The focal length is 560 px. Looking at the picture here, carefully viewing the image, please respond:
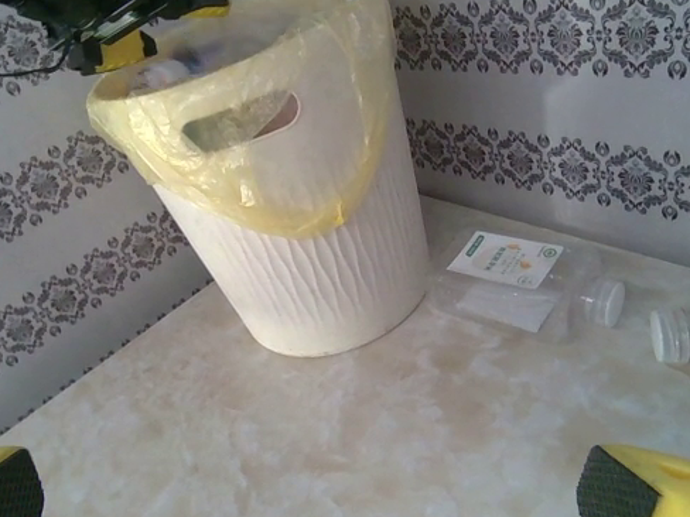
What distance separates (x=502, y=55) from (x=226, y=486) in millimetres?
471

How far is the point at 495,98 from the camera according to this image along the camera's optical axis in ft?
1.907

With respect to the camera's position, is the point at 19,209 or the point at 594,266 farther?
the point at 19,209

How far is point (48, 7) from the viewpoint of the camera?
34.0 cm

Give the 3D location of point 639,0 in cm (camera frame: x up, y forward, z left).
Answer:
(19.4, 43.1, -22.1)

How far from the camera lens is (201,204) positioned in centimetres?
43.9

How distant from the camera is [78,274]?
675 mm

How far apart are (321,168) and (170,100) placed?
0.119 m

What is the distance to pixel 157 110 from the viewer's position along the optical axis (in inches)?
15.25

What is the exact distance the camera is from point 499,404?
456 millimetres

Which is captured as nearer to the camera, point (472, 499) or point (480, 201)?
point (472, 499)

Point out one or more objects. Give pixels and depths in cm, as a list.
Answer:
- flattened white-labelled bottle (512,280): 49.1 cm
- bin (308,216): 44.0 cm

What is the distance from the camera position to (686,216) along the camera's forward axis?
1.660ft

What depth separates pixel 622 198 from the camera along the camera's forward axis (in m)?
0.542

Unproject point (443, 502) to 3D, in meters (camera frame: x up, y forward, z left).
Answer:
(-0.176, 0.404, -0.071)

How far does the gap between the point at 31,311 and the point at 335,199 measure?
44.2 centimetres

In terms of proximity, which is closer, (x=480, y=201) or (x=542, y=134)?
(x=542, y=134)

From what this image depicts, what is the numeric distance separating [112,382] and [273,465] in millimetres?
261
